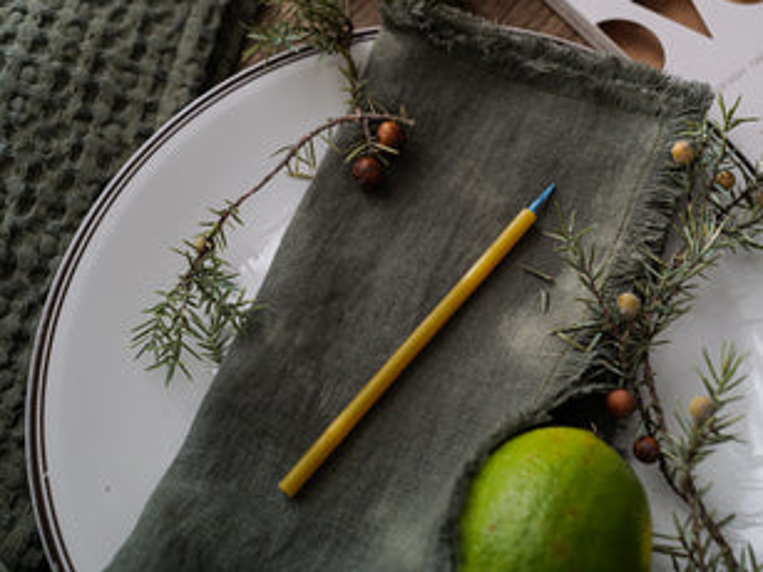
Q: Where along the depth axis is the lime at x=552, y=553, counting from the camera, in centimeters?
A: 43.0 centimeters
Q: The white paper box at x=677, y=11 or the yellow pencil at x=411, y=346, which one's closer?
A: the yellow pencil
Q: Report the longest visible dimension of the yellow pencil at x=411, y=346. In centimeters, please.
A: 12.6 centimeters
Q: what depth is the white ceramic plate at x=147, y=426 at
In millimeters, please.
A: 502 millimeters
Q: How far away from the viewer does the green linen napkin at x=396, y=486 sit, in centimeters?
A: 47.8 centimeters
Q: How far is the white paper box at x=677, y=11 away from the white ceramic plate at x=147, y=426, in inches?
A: 10.1 inches
